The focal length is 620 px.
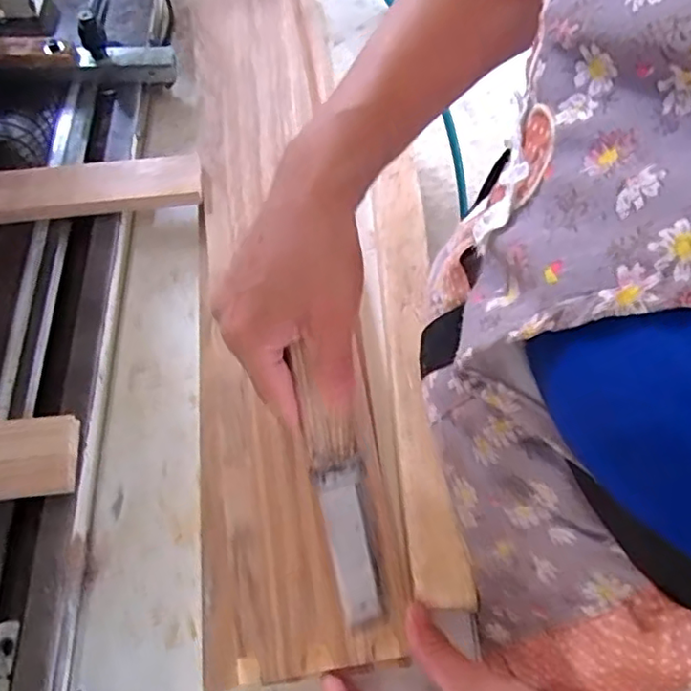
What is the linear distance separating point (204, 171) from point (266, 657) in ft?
1.168

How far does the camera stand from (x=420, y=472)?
0.398 metres

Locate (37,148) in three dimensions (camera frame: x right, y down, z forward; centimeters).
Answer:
(-26.2, -16.8, 52.1)

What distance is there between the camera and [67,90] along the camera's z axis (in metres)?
0.547

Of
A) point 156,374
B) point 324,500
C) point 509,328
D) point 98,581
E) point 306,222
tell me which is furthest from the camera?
point 156,374

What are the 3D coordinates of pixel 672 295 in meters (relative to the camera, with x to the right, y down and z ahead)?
(0.089, -0.014, 0.169)

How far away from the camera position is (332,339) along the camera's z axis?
1.010 feet

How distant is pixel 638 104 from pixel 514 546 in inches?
8.97

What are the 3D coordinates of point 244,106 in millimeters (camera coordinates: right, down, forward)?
(-88, -208, 535)

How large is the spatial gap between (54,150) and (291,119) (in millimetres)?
204

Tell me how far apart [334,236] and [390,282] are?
0.176 m

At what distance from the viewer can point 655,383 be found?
0.562 feet

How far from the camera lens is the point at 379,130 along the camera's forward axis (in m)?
0.294

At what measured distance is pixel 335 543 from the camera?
1.118 feet

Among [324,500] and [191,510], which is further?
[191,510]

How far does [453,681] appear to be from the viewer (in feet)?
1.093

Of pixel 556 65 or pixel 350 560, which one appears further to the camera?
pixel 350 560

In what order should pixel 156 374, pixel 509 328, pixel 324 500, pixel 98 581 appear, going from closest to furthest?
1. pixel 509 328
2. pixel 324 500
3. pixel 98 581
4. pixel 156 374

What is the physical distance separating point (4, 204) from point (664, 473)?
480mm

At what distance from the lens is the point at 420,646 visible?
1.142ft

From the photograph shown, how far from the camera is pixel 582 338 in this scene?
0.627ft

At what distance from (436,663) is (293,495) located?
0.400ft

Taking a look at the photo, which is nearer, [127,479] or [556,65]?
[556,65]
